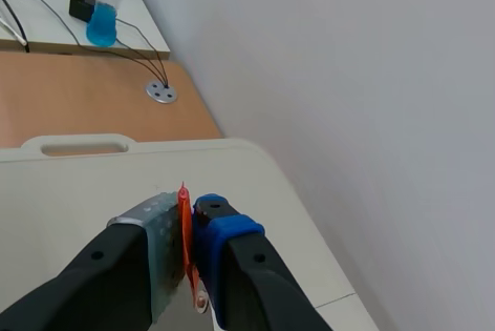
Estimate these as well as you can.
To grasp the blue liquid at column 102, row 29, the gripper must open about 57 millimetres.
Tip to tip, the blue liquid at column 102, row 29 measures about 90 millimetres.
The blue liquid at column 102, row 29 has a depth from the camera of 938 millimetres.
